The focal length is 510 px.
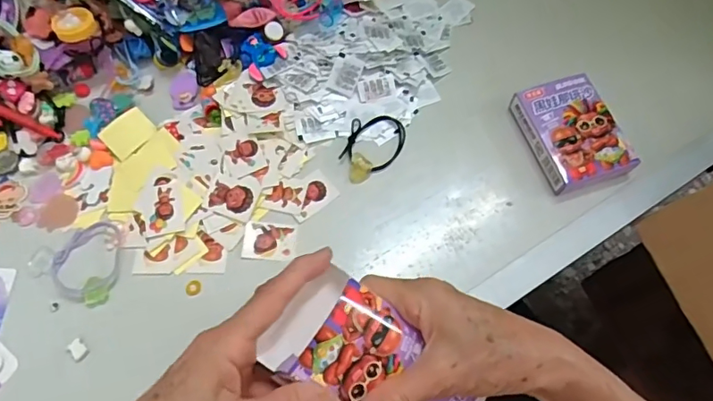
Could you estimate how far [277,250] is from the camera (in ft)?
1.29

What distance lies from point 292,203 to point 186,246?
88 mm

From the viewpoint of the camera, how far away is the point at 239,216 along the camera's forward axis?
400 mm

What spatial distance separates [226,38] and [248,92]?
0.185 ft

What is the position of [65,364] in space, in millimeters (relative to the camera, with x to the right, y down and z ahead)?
(-205, 116, 359)

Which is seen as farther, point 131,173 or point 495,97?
point 495,97

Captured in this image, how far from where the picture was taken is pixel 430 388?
0.916ft

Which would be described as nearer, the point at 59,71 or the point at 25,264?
the point at 25,264

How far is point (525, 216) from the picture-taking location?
0.41 m

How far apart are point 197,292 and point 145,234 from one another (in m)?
0.06

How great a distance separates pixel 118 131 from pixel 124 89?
4.9cm

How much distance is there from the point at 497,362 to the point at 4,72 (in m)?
0.43

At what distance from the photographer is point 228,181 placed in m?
0.41

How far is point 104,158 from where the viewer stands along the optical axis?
0.42m

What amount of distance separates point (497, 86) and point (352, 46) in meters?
0.14

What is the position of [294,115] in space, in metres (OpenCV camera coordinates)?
(-0.053, -0.073, 0.434)

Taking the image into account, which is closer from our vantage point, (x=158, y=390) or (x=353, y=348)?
(x=158, y=390)

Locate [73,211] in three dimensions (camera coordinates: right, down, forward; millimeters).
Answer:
(-225, 9, 404)

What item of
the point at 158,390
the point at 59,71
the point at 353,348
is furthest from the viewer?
the point at 59,71

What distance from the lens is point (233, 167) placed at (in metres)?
0.41

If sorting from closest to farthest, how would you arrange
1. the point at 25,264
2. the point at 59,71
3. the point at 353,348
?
1. the point at 353,348
2. the point at 25,264
3. the point at 59,71

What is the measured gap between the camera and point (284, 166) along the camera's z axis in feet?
1.38

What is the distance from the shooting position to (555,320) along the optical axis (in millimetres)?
1014
